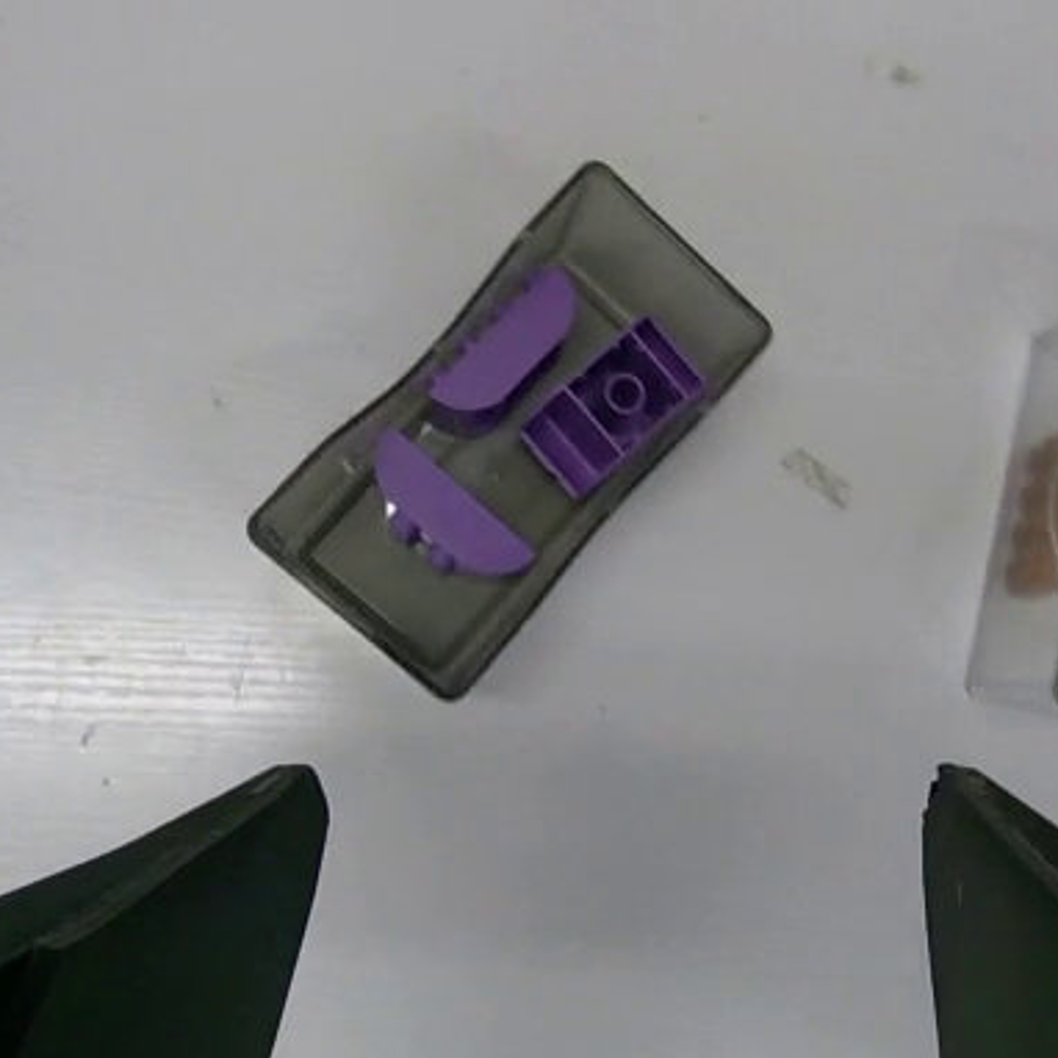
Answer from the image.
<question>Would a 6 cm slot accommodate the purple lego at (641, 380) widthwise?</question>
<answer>Yep.</answer>
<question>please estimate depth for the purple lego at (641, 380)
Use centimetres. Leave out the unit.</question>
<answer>36.7</answer>
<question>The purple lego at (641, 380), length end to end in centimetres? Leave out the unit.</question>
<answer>6.0</answer>
